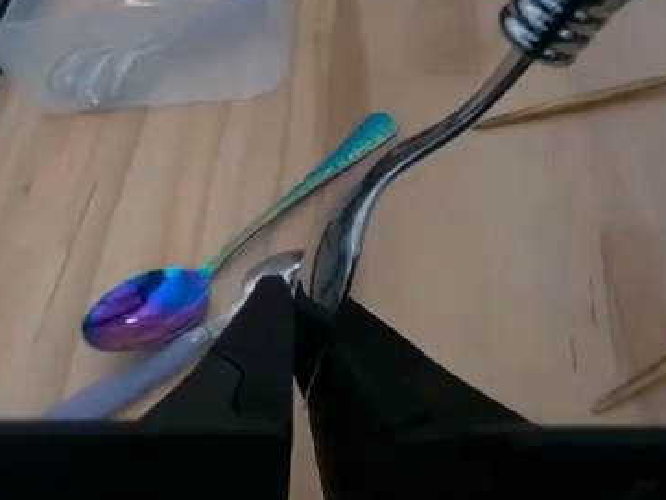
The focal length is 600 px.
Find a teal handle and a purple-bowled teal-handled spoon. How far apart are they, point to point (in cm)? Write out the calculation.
Teal handle: pixel (377, 128), depth ≈ 34.3 cm
Purple-bowled teal-handled spoon: pixel (155, 305), depth ≈ 28.7 cm
Gap in the image plane ≈ 15.0 cm
Depth gap = 34.3 - 28.7 = 5.6 cm
Straight-line distance = √(gap in the image plane² + depth gap²) = √(15.0² + 5.6²) = 16.0 cm
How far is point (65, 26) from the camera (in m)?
0.346
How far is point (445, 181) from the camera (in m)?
0.316
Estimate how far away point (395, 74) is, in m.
0.366
